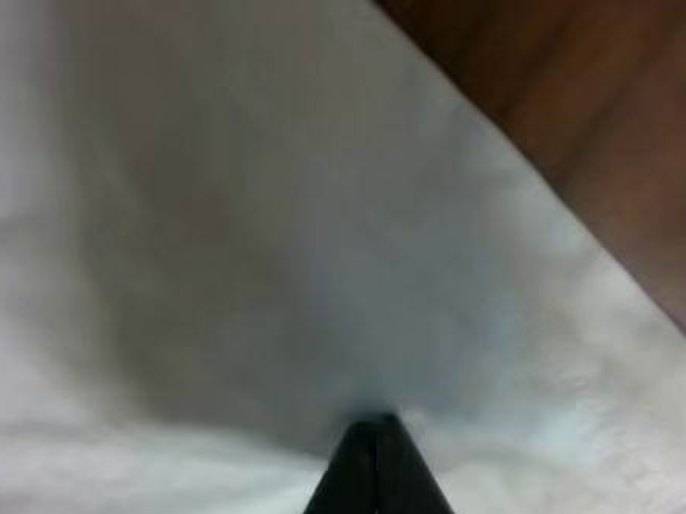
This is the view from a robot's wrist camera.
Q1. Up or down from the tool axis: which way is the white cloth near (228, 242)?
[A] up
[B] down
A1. [A]

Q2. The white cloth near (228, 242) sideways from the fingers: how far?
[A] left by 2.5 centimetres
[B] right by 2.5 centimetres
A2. [A]

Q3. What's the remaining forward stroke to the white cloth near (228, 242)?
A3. 0.8 centimetres

